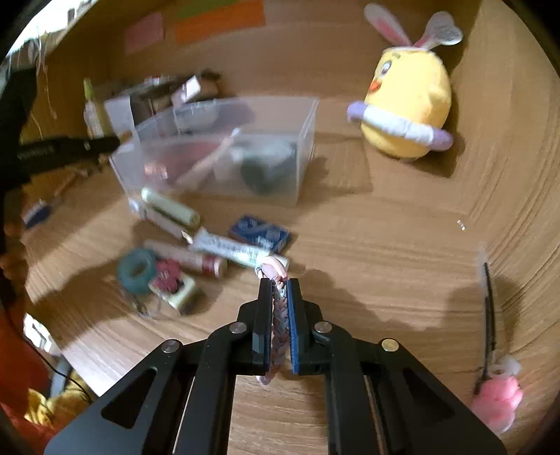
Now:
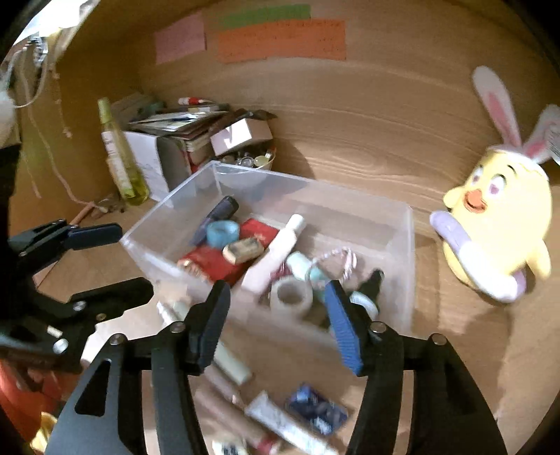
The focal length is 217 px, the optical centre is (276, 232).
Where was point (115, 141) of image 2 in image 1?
[96, 110]
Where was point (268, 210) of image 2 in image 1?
[215, 134]
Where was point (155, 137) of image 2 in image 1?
[128, 96]
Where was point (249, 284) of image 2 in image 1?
[198, 168]
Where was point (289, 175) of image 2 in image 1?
[227, 102]
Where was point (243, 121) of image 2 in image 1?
[194, 79]
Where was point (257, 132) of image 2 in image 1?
[205, 86]
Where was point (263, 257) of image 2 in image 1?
[210, 154]
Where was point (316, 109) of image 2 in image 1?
[249, 64]
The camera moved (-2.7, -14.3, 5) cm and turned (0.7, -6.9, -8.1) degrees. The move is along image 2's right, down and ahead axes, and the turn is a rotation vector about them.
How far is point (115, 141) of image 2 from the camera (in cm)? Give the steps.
Same point in image 1: (96, 110)
Lens distortion: too large to triangulate
Depth by eye ≈ 26.2 cm
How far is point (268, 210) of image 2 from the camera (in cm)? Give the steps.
Same point in image 1: (215, 134)
Lens distortion: too large to triangulate
Depth by eye ≈ 29.1 cm
